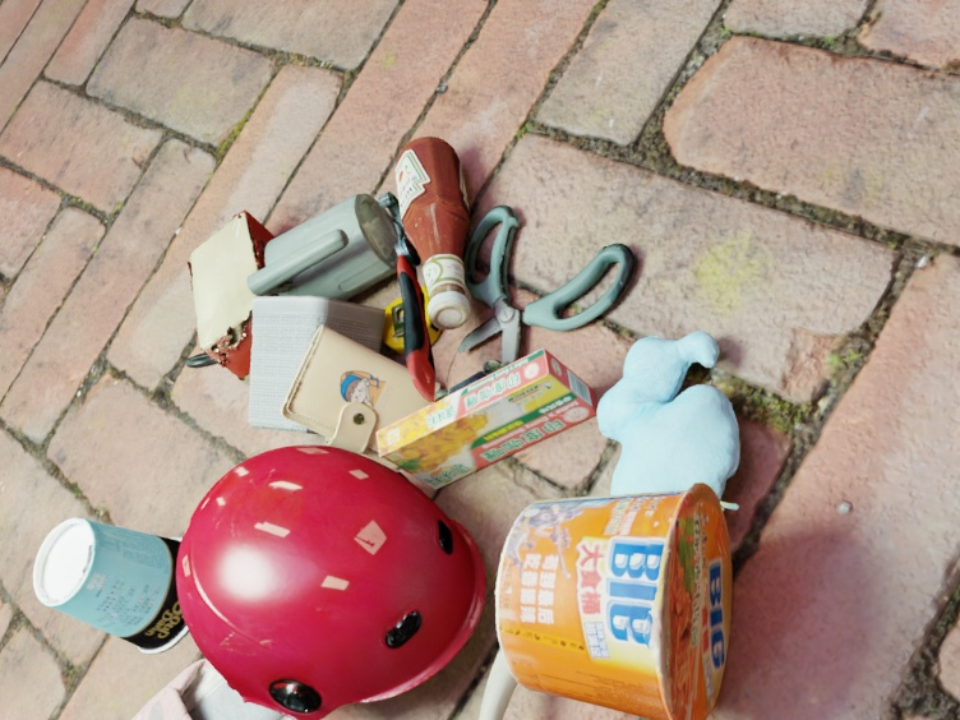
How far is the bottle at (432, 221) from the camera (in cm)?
101.7
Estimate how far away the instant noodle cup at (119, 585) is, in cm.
104.5
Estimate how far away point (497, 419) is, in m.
0.890
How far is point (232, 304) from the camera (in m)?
1.086
